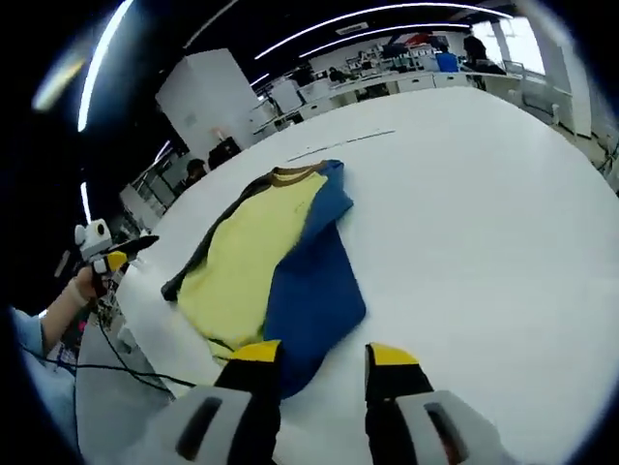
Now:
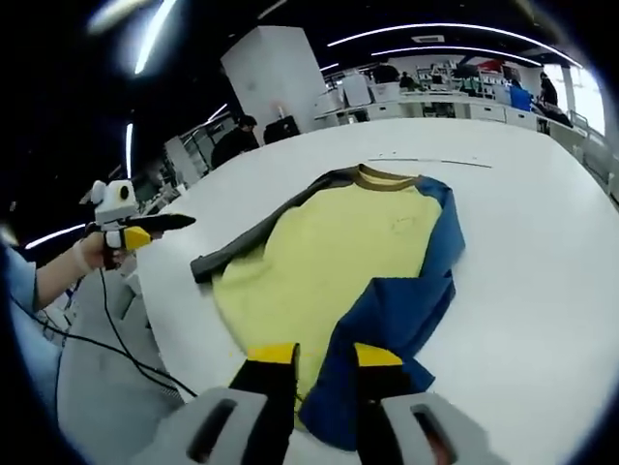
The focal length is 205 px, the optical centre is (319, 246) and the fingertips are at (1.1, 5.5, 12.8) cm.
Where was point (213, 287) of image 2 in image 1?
[177, 300]
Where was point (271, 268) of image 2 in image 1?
[212, 272]
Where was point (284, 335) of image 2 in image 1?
[230, 323]
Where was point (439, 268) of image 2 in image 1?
[316, 229]
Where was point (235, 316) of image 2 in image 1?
[191, 311]
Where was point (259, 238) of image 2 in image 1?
[202, 252]
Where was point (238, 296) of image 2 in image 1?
[192, 300]
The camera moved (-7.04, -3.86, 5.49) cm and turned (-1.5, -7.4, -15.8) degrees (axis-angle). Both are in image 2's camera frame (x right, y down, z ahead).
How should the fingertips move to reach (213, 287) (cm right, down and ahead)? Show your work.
Match in image 1: (177, 300)
Lens distortion: too large to triangulate
Depth ≈ 25.8 cm
Right of the camera ≈ -15.1 cm
Down from the camera ≈ 5.8 cm
From the fingertips = (right, down, depth) − fingertips = (-15.1, 5.8, 25.8) − (1.1, 5.5, 12.8) = (-16.2, 0.3, 13.0) cm
Would closing now pinch that exact spot? no
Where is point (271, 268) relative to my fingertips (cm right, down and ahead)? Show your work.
Match in image 1: (212, 272)
Lens distortion: too large to triangulate
Depth ≈ 24.2 cm
Right of the camera ≈ -5.9 cm
Down from the camera ≈ 2.7 cm
From the fingertips = (right, down, depth) − fingertips = (-5.9, 2.7, 24.2) − (1.1, 5.5, 12.8) = (-7.0, -2.8, 11.4) cm
Would closing now pinch that exact spot? no
